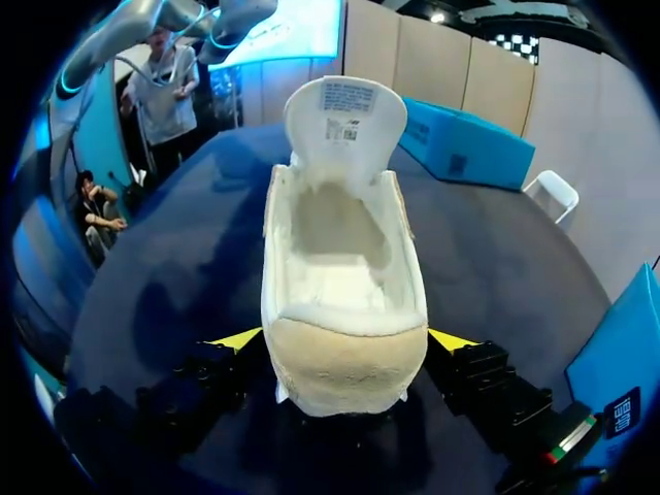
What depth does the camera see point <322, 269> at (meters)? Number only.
0.189

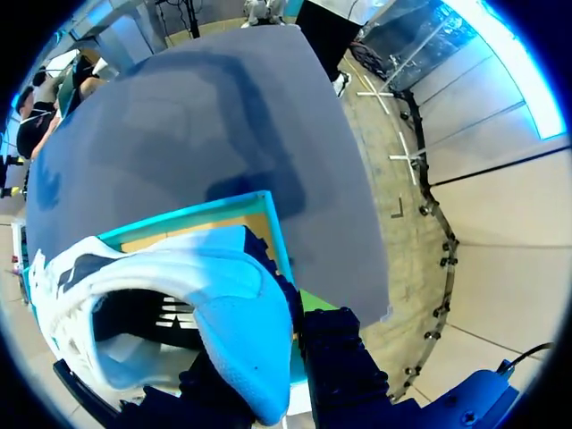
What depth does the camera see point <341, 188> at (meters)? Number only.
0.386

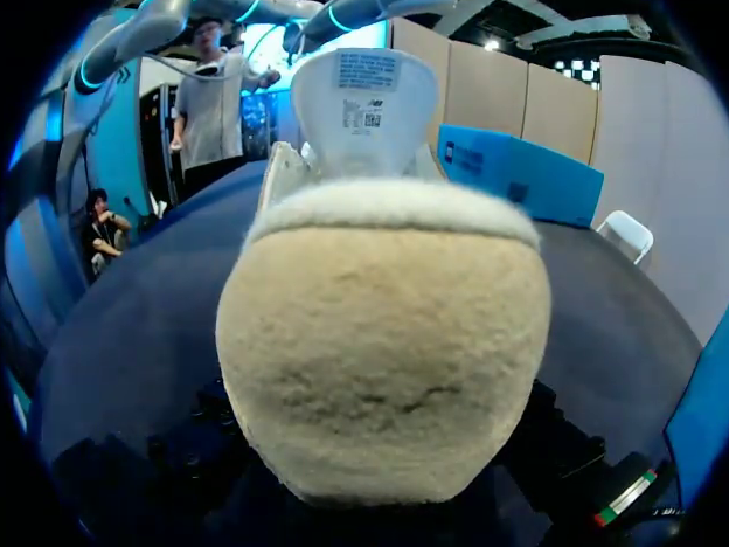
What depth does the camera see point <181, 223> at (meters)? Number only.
0.335

